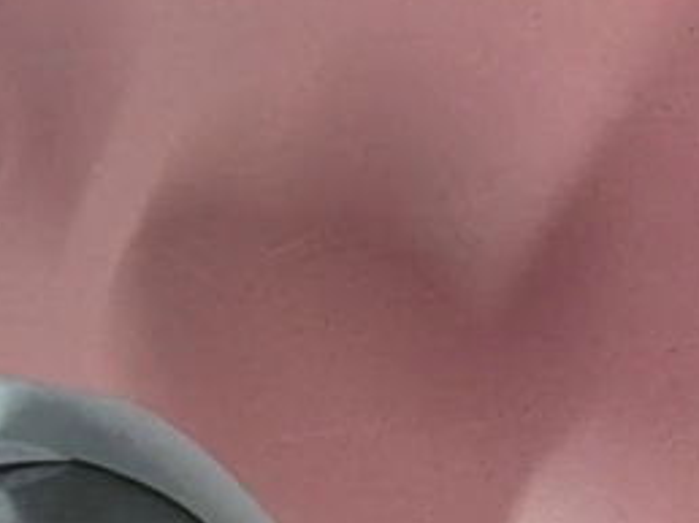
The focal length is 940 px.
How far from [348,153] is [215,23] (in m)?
0.03

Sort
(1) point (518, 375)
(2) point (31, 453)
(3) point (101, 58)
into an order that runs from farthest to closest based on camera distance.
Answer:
(3) point (101, 58), (1) point (518, 375), (2) point (31, 453)

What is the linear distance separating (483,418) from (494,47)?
0.05 metres

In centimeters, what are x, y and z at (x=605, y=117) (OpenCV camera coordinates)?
(3.5, -1.9, 12.4)

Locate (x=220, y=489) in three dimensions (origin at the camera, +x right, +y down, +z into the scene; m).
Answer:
(-0.015, 0.027, 0.107)

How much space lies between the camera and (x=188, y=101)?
5.92 inches

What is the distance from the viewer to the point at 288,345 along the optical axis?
149 mm

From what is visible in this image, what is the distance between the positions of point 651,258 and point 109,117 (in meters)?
0.09

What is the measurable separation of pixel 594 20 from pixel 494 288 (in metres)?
0.04

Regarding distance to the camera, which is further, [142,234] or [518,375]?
[142,234]

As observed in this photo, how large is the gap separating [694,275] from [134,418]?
0.08 m

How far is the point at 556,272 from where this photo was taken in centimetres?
13.0

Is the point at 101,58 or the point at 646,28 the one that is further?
the point at 101,58

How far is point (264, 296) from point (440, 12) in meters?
0.05

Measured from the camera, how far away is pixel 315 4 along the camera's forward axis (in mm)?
139

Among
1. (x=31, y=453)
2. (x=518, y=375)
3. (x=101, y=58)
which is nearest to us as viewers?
(x=31, y=453)

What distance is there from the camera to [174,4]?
0.488ft

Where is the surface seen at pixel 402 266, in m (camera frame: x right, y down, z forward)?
(0.008, 0.001, 0.139)

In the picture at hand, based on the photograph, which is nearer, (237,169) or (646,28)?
(646,28)

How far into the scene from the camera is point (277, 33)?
0.467 feet

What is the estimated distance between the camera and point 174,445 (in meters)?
0.11

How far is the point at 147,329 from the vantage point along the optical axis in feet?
0.53

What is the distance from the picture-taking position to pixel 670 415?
12.6 centimetres
